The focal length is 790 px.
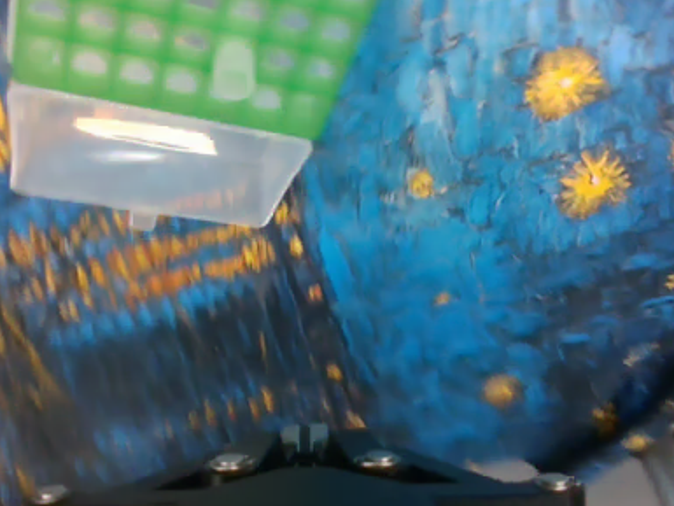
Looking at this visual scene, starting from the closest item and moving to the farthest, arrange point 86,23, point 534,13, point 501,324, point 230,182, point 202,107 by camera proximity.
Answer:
point 86,23 < point 202,107 < point 230,182 < point 534,13 < point 501,324

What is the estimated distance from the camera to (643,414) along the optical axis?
0.719 meters

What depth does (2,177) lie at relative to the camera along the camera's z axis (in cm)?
48.8

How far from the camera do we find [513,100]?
1.607 ft

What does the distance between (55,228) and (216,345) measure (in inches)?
6.69

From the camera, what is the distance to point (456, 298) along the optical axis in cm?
62.6

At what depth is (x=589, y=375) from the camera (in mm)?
724

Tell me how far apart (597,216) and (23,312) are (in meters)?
0.425

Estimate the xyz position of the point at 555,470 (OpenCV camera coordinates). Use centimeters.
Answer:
(21.6, 21.4, 79.9)

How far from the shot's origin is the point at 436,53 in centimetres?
45.8

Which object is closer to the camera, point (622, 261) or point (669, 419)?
point (622, 261)

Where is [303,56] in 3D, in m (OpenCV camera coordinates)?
(-0.013, -0.074, 0.295)

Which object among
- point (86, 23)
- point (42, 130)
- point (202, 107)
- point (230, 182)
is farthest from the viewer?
point (230, 182)

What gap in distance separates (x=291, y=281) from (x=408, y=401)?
0.203 meters

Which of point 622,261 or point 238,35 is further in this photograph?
point 622,261

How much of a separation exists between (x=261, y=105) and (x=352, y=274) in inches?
11.63

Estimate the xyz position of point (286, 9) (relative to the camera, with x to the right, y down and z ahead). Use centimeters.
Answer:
(-1.8, -8.7, 27.9)

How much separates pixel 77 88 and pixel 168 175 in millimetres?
104

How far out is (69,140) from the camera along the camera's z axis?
1.194ft

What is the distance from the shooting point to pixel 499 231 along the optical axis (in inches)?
22.68

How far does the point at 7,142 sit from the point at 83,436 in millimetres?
335

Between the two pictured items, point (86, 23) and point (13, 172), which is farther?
point (13, 172)

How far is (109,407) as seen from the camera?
0.681 meters
